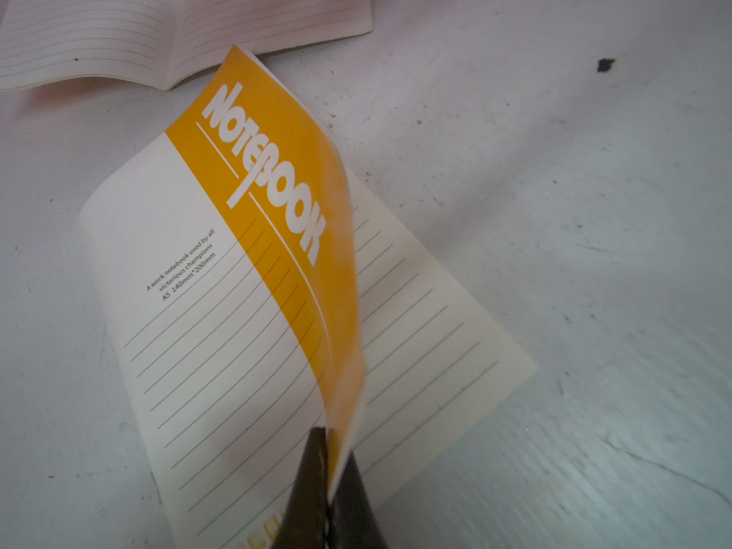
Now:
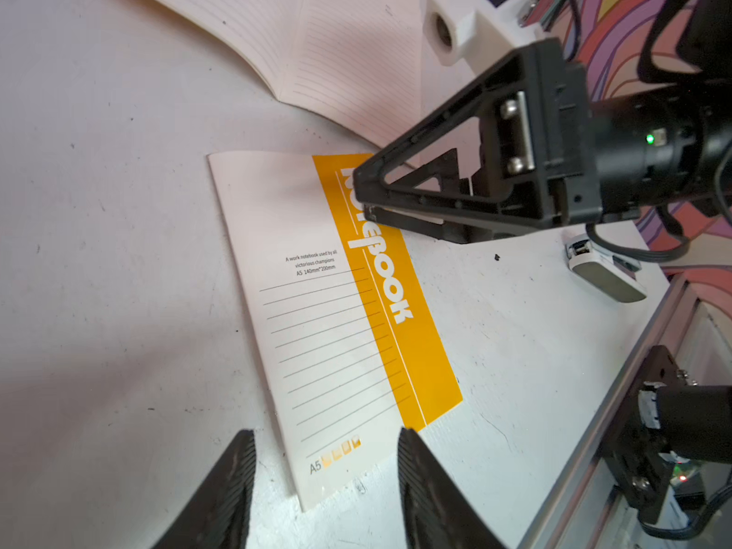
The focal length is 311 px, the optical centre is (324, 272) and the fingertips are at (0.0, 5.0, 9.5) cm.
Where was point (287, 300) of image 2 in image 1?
[158, 339]
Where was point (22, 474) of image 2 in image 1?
out of view
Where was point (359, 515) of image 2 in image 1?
out of view
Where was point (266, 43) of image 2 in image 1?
[129, 43]
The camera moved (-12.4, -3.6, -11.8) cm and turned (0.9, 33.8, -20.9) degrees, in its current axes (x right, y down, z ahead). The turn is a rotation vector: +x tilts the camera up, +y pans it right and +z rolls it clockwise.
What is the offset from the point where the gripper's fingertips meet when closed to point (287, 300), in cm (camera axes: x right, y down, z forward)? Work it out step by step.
In image 1: (158, 339)
Lens distortion: small
Without the rotation = (158, 339) rotated by (-0.9, -33.8, 20.9) degrees = (-293, 231)
Parallax in x = -293 − 287 = -580 px
Pixels from centre = -293 − 324 = -617 px
Depth = (focal length × move right − pixels from centre × move ahead) ÷ parallax = (311 × (-12.4) − (-617) × (-11.8)) ÷ (-580) = (-3856.4 − 7280.6) ÷ (-580) = -11137 ÷ (-580) = 19.2 cm
Right of the camera = (x − centre x) × depth ÷ focal length = (287 − 324) × 19.2 ÷ 311 = -2.3 cm
Down from the camera = (y − centre y) × depth ÷ focal length = (300 − 272) × 19.2 ÷ 311 = 1.7 cm
Offset = (right, down, depth) − fingertips = (-2.3, 1.7, 19.2) − (0.0, 5.0, 9.5) = (-2.3, -3.3, 9.7) cm
Would closing now pinch that exact spot? no
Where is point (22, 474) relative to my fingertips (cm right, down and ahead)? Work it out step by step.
In image 1: out of view, so can't triangulate
Depth ≈ 12.7 cm
Right of the camera ≈ -12.4 cm
Down from the camera ≈ 7.8 cm
Offset = (right, down, depth) − fingertips = (-12.4, 7.8, 12.7) − (0.0, 5.0, 9.5) = (-12.4, 2.8, 3.2) cm
Would closing now pinch that exact spot? no
